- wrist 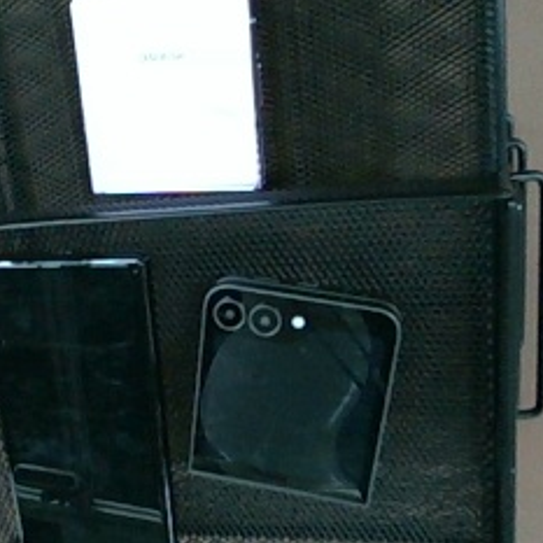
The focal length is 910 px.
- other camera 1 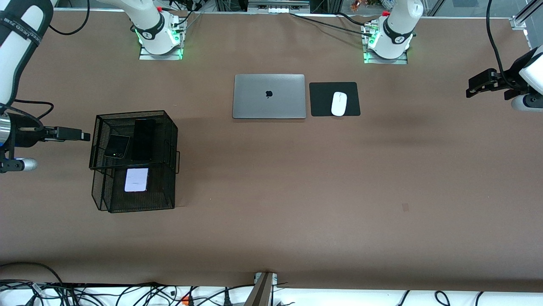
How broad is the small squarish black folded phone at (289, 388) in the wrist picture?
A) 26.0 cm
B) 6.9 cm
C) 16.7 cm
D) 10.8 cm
B) 6.9 cm
